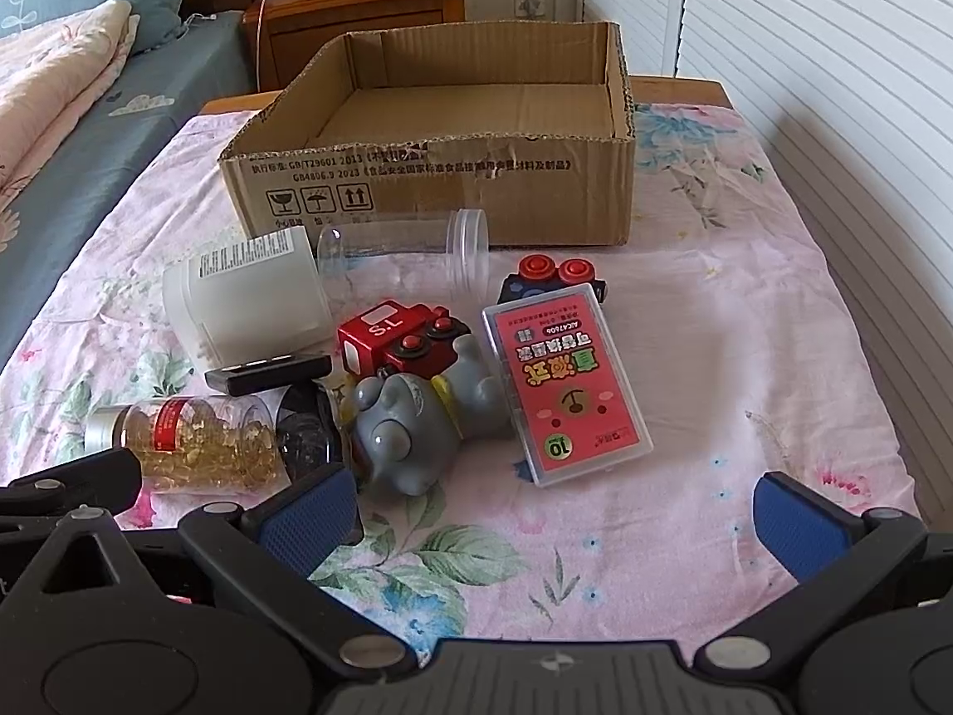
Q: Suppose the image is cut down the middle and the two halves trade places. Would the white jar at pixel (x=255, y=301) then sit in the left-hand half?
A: no
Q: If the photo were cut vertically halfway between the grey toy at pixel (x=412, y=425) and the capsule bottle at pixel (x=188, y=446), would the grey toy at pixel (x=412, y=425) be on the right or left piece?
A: right
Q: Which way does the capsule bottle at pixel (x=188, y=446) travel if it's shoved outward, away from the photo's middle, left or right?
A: left
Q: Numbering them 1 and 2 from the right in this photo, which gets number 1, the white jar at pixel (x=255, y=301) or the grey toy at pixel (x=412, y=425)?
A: the grey toy
